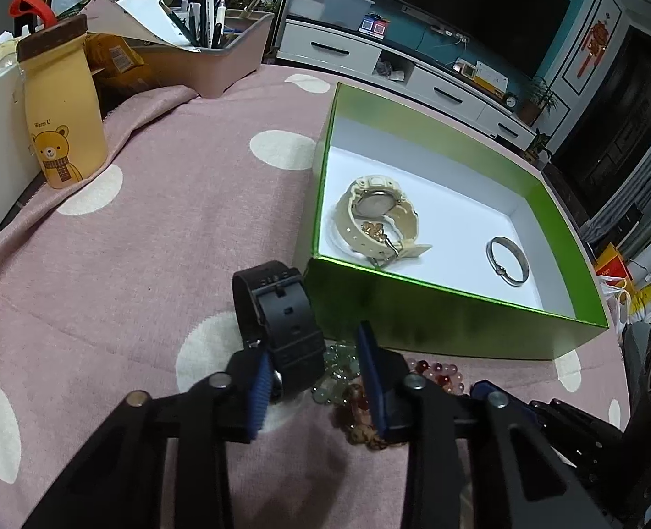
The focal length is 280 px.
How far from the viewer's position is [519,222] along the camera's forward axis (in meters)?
0.300

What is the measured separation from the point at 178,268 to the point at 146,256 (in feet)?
0.081

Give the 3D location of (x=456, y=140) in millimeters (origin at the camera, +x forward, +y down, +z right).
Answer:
(249, -127, 137)

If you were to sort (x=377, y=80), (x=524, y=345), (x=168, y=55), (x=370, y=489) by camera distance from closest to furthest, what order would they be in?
(x=370, y=489)
(x=524, y=345)
(x=168, y=55)
(x=377, y=80)

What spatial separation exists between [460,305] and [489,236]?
0.204 metres

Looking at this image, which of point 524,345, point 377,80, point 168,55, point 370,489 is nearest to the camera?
point 370,489

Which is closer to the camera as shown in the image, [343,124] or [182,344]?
[182,344]

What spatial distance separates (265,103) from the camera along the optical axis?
0.986 ft

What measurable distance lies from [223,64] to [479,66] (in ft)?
7.196

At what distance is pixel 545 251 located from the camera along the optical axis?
249mm

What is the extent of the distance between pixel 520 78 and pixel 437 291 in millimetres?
2554

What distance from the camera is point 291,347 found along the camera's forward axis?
0.097 meters

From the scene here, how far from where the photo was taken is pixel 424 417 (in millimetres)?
63

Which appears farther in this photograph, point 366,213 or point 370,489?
point 366,213

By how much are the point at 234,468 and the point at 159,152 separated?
24.6 cm

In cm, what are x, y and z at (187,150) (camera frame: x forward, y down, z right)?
(21.8, -10.3, -12.4)

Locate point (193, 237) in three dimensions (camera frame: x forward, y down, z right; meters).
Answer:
(0.172, -0.017, -0.088)

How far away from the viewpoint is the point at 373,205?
20.9 cm

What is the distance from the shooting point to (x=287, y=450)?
120mm

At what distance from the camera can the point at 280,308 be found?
97 mm

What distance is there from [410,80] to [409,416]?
75.90 inches

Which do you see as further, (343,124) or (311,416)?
(343,124)

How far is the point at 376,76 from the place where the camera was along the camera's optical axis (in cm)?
147.9
